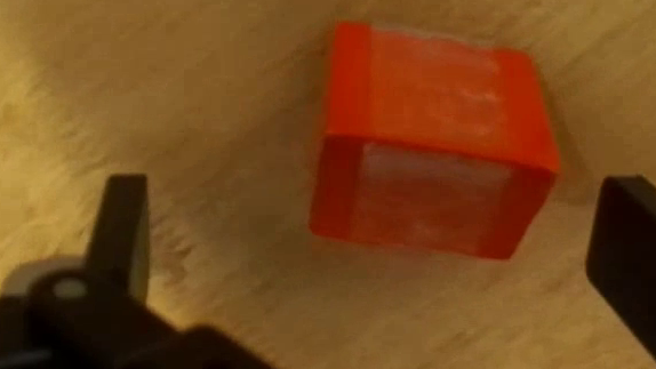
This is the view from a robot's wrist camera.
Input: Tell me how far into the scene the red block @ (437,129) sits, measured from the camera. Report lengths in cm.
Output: 14.7 cm.
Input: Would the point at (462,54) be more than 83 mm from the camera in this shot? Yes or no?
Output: Yes.
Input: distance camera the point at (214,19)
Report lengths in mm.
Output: 175 mm.
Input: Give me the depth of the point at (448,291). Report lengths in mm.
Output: 199 mm.
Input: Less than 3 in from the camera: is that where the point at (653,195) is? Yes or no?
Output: No.
